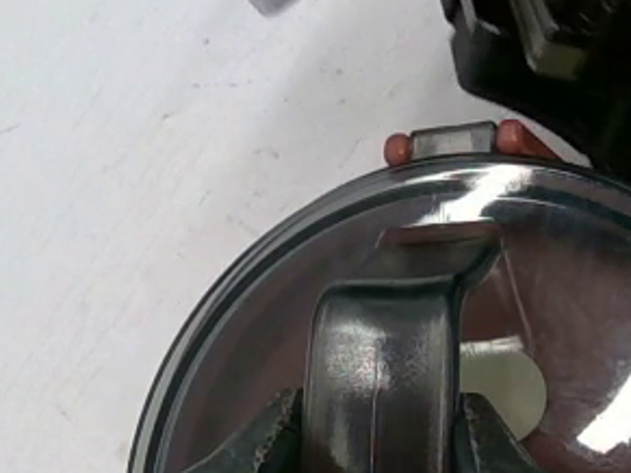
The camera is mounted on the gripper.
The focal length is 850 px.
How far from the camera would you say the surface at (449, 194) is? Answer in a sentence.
Its depth is about 6.5 inches.

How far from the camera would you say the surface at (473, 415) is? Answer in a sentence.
Its depth is about 5.0 inches.

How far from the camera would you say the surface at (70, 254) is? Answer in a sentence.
Its depth is about 15.6 inches.

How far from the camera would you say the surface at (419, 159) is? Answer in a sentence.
Its depth is about 6.6 inches.

